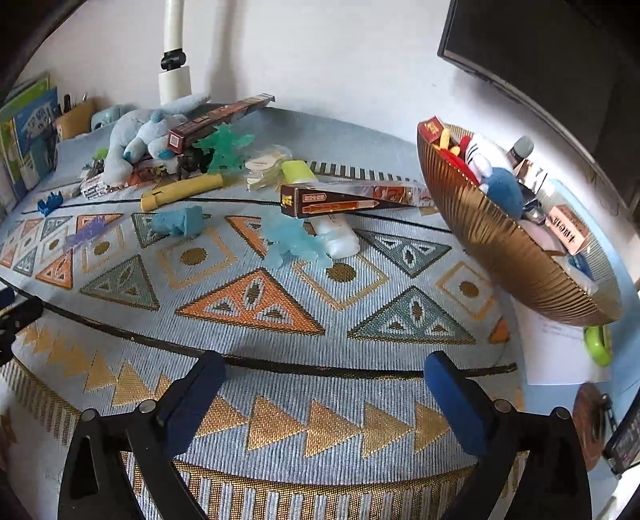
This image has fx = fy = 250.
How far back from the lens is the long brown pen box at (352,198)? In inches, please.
6.1 inches

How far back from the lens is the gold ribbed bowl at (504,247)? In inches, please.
4.2 inches

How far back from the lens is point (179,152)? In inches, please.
6.4 inches

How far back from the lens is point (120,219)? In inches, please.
6.5 inches

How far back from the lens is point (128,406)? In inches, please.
3.5 inches

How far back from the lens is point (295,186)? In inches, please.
5.2 inches

